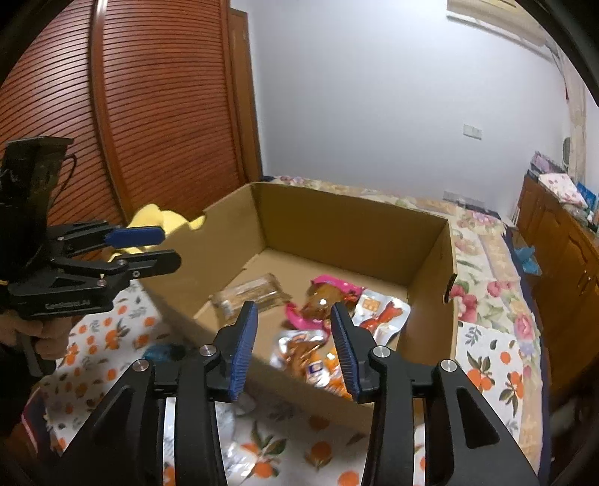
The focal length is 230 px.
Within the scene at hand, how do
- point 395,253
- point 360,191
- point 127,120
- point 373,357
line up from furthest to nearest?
1. point 360,191
2. point 127,120
3. point 395,253
4. point 373,357

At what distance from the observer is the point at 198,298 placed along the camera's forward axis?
30.2 cm

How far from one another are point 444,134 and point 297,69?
133.4cm

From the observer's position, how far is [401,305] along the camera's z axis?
262 mm

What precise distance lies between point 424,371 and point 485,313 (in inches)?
28.71

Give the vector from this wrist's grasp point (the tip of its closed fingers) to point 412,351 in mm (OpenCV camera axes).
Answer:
(114, 63, 56)

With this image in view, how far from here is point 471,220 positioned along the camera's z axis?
3.104 feet

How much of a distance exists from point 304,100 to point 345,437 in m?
2.151

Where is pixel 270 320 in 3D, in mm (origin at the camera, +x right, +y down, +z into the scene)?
(-30, 96, 292)

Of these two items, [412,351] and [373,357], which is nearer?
[373,357]

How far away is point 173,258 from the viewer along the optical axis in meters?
0.161

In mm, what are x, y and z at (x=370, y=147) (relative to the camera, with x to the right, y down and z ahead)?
(647, -843, 1742)

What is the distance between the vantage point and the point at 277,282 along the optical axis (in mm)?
331

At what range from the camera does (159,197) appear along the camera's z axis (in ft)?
2.646

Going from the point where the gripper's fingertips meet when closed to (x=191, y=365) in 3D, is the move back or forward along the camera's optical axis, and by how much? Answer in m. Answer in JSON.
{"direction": "back", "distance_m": 0.064}

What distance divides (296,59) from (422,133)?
1.231m

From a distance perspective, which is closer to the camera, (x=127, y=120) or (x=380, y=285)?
(x=380, y=285)

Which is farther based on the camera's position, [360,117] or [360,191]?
[360,117]

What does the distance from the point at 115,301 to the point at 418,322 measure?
46.8 centimetres

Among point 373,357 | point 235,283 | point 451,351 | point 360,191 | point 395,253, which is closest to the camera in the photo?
point 373,357

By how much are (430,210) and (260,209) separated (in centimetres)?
102.6

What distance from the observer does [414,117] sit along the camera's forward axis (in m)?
1.414

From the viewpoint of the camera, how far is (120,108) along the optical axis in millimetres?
523

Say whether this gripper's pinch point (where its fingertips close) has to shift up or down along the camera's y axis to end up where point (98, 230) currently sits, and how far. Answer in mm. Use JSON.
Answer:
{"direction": "up", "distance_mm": 52}

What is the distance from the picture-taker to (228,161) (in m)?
1.124

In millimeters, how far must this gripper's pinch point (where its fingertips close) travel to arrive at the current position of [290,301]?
191

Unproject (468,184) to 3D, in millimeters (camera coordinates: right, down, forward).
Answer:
(1481, -531, 1477)
